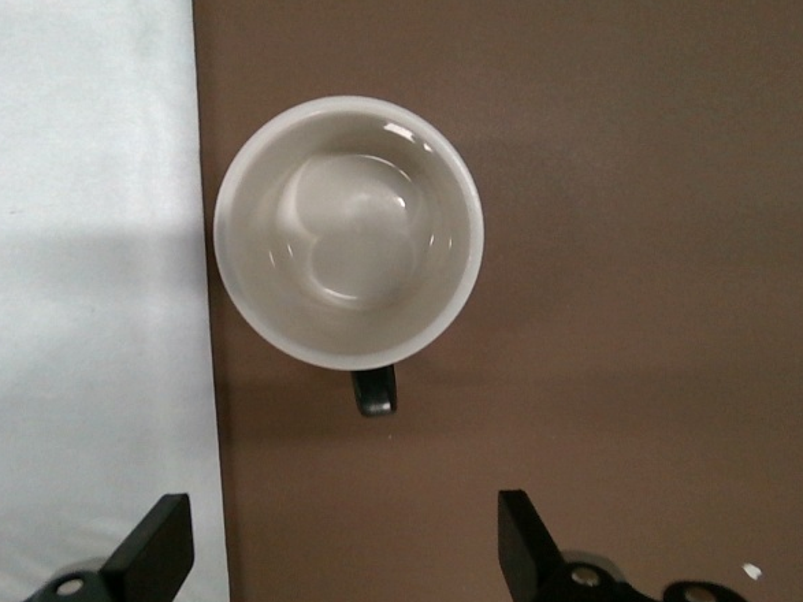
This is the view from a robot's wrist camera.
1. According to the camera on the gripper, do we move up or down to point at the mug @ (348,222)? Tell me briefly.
That's a move up.
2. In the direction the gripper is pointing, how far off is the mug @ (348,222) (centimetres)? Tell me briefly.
About 11.6cm along the axis.
